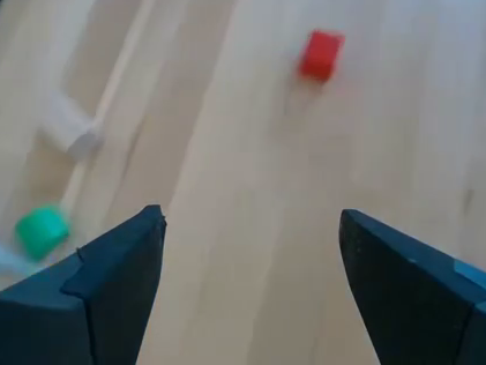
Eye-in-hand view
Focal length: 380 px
If this image were projected onto a see-through screen, is the red block at pixel (x=324, y=42) on the right or left for viewers on the projector's side? -> Right
A point one quarter of the way from the green block at pixel (x=43, y=226) toward the red block at pixel (x=324, y=42) lies on which side of the green block at pixel (x=43, y=226), left or right? -> Right
